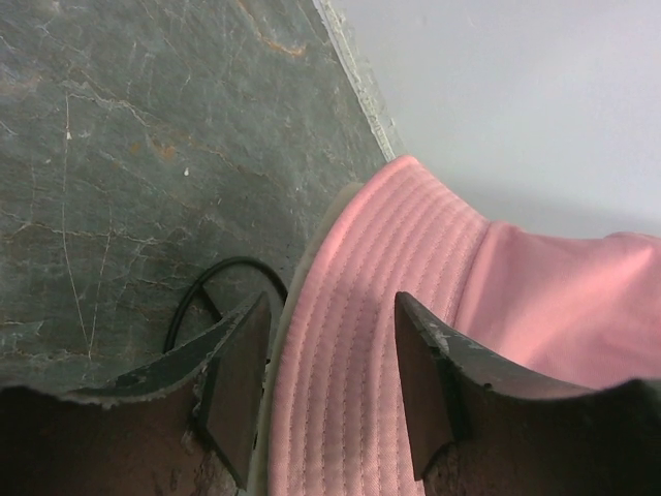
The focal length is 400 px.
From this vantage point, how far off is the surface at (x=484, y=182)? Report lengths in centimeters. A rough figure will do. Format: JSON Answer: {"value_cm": 62}
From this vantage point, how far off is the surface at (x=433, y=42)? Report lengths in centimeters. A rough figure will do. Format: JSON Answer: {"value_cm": 44}
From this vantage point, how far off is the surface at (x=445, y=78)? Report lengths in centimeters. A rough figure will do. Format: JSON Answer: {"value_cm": 47}
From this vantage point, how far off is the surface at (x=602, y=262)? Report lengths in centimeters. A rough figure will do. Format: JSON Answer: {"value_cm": 15}
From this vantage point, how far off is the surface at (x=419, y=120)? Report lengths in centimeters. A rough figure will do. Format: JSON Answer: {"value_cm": 54}
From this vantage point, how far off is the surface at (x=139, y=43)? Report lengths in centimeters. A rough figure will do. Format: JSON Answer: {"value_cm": 23}
